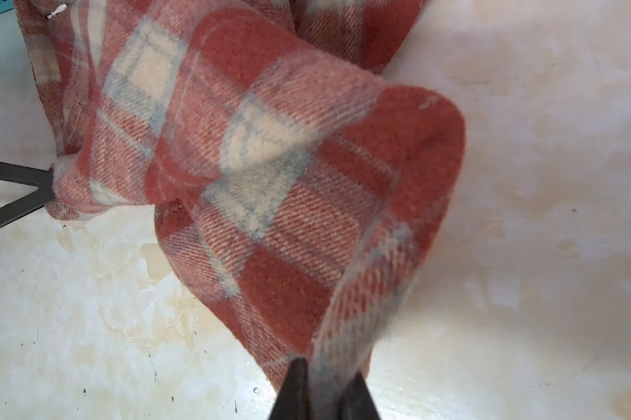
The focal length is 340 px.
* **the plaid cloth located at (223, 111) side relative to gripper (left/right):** left
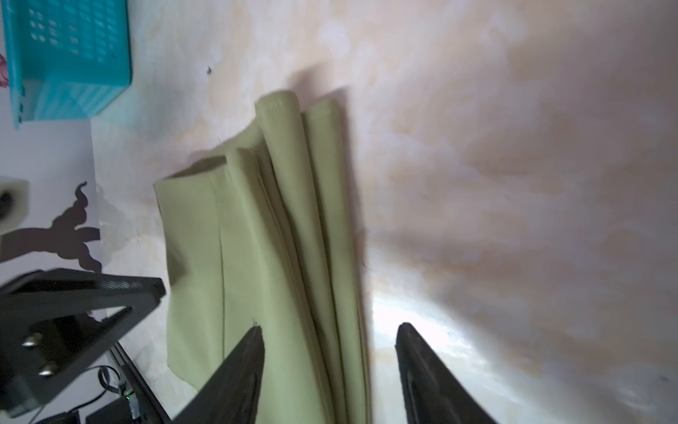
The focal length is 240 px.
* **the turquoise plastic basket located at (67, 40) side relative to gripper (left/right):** left
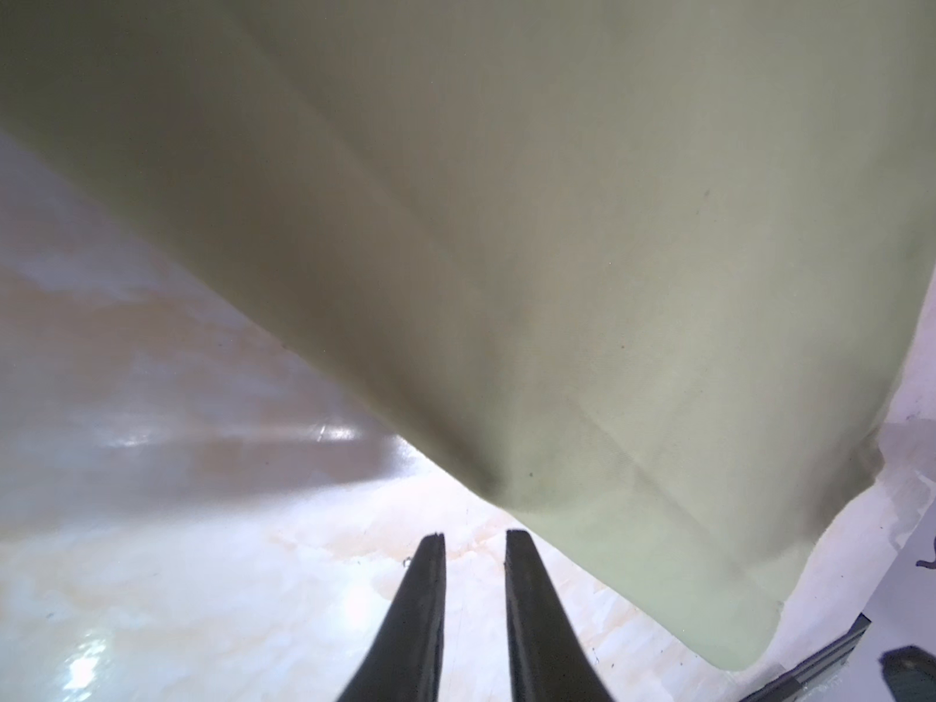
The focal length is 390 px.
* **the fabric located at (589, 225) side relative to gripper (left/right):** right
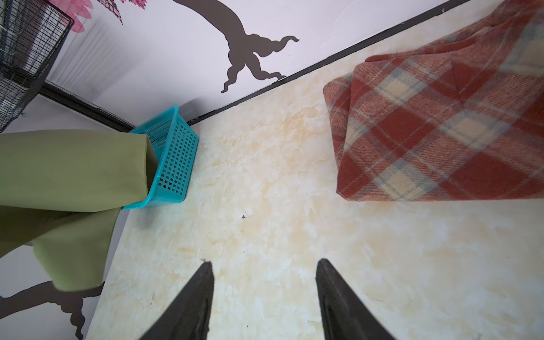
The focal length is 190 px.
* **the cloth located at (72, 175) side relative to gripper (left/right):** left
